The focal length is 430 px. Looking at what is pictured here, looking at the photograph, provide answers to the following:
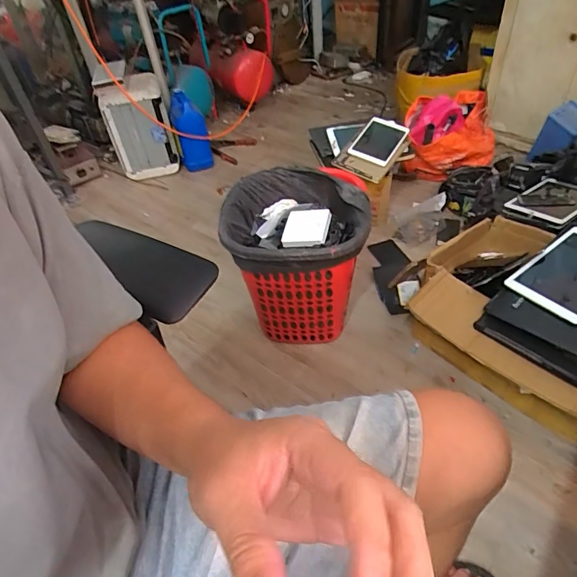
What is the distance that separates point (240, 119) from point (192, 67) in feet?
1.082

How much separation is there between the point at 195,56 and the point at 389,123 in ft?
4.114

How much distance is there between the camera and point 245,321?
1262 millimetres

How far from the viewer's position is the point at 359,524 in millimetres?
169

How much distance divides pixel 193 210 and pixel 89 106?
902 mm

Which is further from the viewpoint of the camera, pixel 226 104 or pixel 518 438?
pixel 226 104

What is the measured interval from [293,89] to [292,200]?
4.819 ft

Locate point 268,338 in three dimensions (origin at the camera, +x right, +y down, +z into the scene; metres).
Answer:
(-0.055, 0.136, 1.181)

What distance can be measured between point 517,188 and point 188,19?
1801 millimetres

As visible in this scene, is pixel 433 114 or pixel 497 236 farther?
pixel 433 114

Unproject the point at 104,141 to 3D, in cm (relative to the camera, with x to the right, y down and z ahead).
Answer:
(-85.9, -68.3, 200.5)

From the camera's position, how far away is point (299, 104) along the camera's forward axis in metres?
2.259

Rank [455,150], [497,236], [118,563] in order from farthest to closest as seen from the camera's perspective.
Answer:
[455,150], [497,236], [118,563]

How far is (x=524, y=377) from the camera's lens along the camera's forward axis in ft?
2.813

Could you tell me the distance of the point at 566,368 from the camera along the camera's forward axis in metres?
0.817

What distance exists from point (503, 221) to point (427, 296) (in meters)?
0.318

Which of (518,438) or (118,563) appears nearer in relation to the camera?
(118,563)

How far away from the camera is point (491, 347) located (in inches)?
35.92

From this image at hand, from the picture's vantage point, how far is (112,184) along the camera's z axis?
1.843 meters

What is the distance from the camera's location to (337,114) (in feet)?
6.892

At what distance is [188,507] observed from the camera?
0.393 meters

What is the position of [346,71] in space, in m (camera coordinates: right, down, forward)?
(0.321, -1.204, 2.383)

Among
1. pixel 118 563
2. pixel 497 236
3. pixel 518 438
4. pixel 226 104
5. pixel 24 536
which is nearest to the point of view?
pixel 24 536
